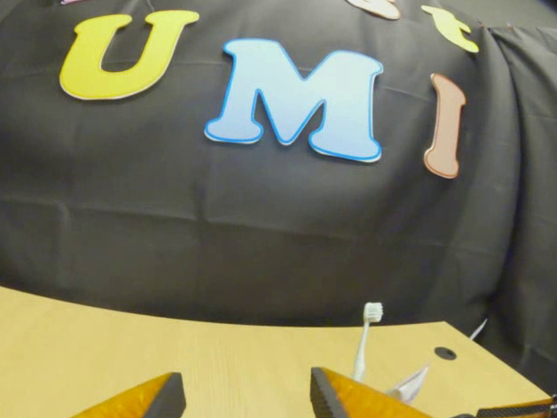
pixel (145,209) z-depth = 51.9 cm
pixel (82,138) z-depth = 46.8 cm
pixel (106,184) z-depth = 49.4 cm
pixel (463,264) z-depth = 62.9 cm
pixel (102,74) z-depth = 47.2 cm
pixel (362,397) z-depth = 9.5 cm
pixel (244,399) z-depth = 27.8 cm
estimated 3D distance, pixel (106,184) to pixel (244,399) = 50.0 cm
